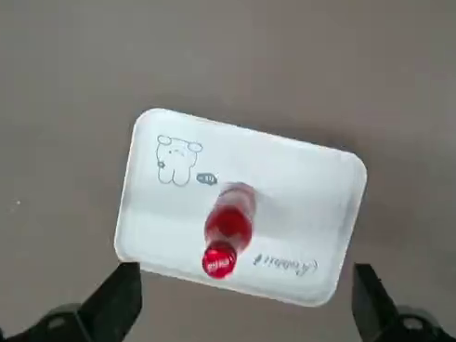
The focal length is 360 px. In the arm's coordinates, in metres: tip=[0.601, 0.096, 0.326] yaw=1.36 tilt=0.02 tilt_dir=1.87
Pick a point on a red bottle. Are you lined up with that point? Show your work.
Red bottle: pixel (228, 226)
Spot straight below the gripper: (262, 161)
Offset right in the picture ≈ -0.031 m
Offset up in the picture ≈ -0.042 m
Picture right, in the arm's axes = (cos(yaw), sin(yaw)) = (cos(1.36), sin(1.36)) = (0.209, 0.978)
Picture up, in the arm's axes = (-sin(yaw), cos(yaw)) = (-0.978, 0.209)
Move = offset right × picture right + offset up × picture up = -0.031 × (0.209, 0.978) + (-0.042) × (-0.978, 0.209) = (0.035, -0.039) m
New position = tip + move = (0.601, 0.096) + (0.035, -0.039) = (0.636, 0.057) m
Length of the move = √(0.035² + (-0.039)²) = 0.052 m
Lined up (within 0.02 m)? 0.052 ≥ 0.02, so no
